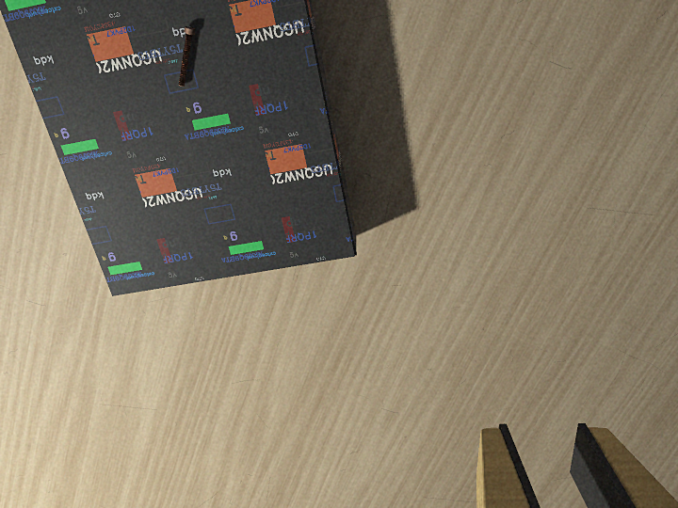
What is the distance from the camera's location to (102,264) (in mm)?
308

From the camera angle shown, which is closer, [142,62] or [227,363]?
[142,62]

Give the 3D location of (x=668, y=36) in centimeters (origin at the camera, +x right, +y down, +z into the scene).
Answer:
(15.6, -10.4, 28.2)

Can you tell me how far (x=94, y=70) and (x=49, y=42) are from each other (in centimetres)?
2.2

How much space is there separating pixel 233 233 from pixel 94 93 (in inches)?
3.56

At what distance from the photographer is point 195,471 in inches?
15.79

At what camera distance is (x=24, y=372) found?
0.370 metres

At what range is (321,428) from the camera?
0.384m

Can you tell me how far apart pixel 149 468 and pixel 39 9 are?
289 millimetres

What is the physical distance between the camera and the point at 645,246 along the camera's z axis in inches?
12.85

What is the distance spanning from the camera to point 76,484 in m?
0.408

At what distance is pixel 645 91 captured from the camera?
293 millimetres

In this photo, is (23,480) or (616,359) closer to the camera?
(616,359)

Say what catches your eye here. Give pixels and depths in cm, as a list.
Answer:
- bolt [185, 55]: 26.1 cm
- book [195, 144]: 28.1 cm

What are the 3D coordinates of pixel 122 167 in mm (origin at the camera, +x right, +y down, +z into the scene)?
(-104, -42, 287)

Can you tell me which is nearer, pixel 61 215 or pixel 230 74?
pixel 230 74

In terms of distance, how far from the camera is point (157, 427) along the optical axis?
1.267 feet

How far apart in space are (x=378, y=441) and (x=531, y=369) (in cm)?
10.9
